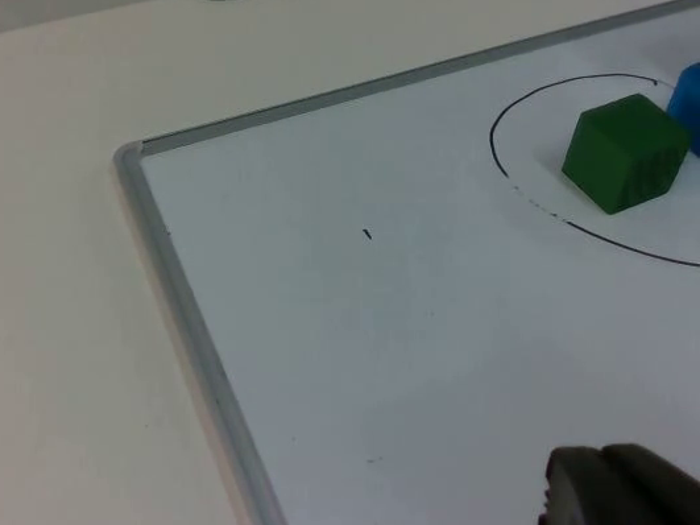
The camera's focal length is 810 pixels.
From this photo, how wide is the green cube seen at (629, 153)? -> Around 7.8 centimeters, I'd say.
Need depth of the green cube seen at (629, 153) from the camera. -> Its depth is about 50.2 centimeters.
